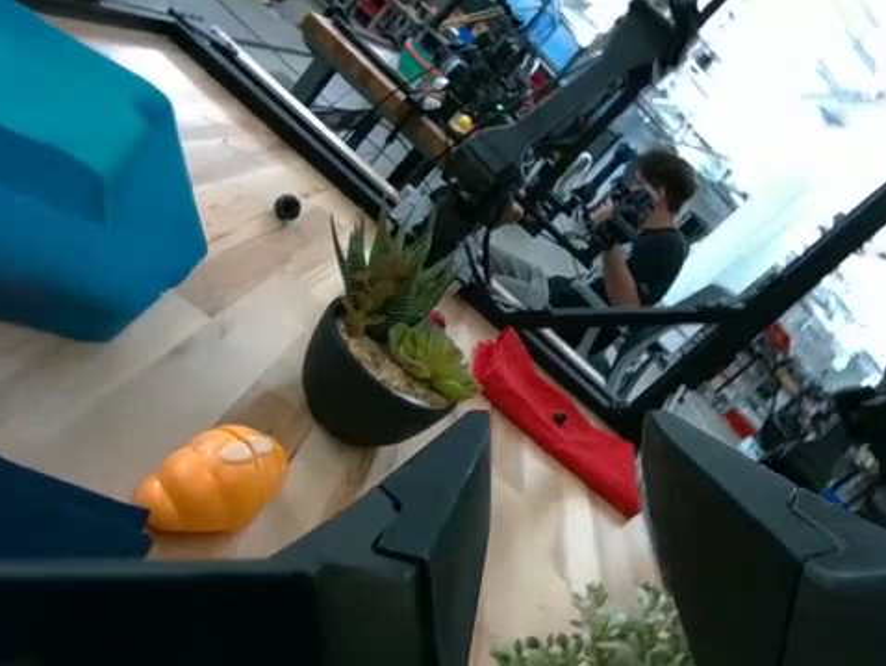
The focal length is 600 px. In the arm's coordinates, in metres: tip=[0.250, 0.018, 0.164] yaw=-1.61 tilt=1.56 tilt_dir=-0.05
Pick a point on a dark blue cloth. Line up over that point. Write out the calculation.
Dark blue cloth: pixel (6, 514)
Where the gripper would land: below the picture
Gap right in the picture ≈ -0.086 m
Gap up in the picture ≈ 0.071 m
Picture right, in the arm's axes = (cos(yaw), sin(yaw)) = (cos(-1.61), sin(-1.61)) = (-0.039, -0.999)
Picture up, in the arm's axes = (-sin(yaw), cos(yaw)) = (0.999, -0.039)
Move = gap right * picture right + gap up * picture up = -0.086 * (-0.039, -0.999) + 0.071 * (0.999, -0.039) = (0.074, 0.083) m
New position = tip + move = (0.250, 0.018) + (0.074, 0.083) = (0.324, 0.101) m
Length of the move = sqrt(0.074^2 + 0.083^2) = 0.111 m
Already lined up (within 0.02 m)? 0.111 >= 0.02, so no
